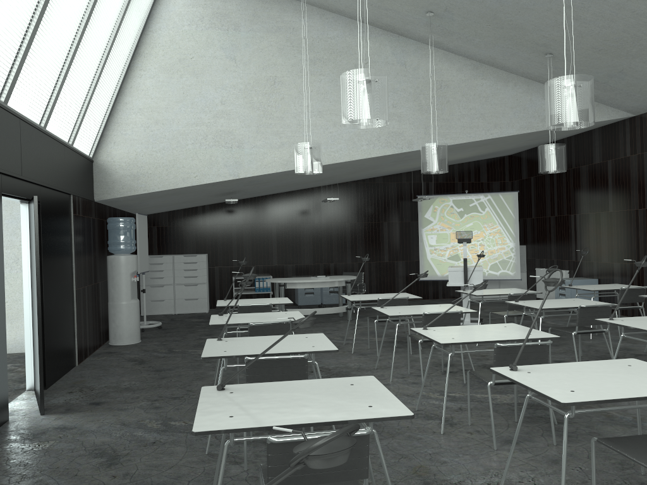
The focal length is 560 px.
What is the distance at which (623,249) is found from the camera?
9.27 meters

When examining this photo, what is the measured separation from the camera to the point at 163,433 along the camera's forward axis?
13.5 feet

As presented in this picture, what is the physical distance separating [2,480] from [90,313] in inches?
156

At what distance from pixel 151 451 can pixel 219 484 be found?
1636 mm

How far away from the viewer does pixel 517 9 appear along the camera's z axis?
6.85 metres

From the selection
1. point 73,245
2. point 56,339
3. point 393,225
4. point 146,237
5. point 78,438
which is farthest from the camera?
point 393,225

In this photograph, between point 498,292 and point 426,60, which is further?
point 426,60

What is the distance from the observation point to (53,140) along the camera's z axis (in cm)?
582

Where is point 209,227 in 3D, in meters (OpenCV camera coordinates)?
(-2.39, -0.32, 11.72)

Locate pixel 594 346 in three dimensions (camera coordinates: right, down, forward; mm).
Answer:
(3326, 1277, 6883)

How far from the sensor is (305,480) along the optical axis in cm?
208

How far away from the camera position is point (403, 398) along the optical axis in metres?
4.87

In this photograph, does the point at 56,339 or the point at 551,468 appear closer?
the point at 551,468

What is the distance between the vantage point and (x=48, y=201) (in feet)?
18.6

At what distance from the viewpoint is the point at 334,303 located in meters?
11.6

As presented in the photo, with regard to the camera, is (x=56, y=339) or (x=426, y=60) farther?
(x=426, y=60)

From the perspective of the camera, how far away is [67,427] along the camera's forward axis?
14.1ft

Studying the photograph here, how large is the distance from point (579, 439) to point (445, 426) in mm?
893

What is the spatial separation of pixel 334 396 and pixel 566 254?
9458 millimetres

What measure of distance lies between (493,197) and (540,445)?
8296 millimetres

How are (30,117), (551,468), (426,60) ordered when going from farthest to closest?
(426,60) > (30,117) > (551,468)

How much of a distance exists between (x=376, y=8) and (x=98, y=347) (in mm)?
5981

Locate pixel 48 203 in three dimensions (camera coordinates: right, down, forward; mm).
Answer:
(-2773, -399, 5660)
